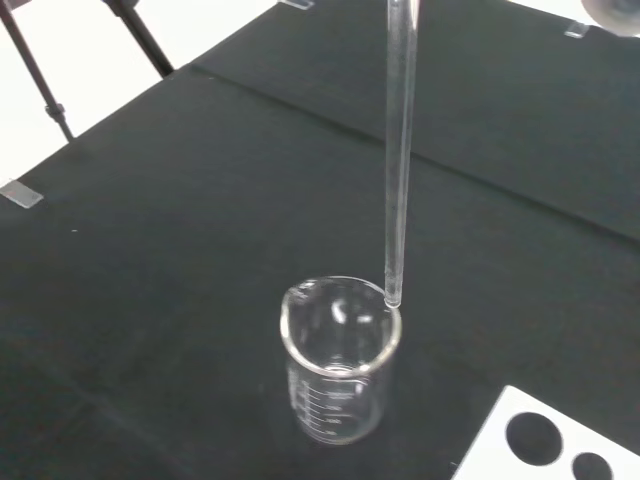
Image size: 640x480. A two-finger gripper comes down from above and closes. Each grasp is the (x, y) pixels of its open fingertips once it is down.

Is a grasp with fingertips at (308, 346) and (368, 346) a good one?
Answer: No

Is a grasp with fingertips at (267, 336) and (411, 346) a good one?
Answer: Yes

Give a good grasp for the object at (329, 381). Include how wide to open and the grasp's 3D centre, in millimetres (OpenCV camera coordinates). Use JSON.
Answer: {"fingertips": [[265, 343], [412, 350]], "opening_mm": 90, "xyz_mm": [10, 65, 375]}

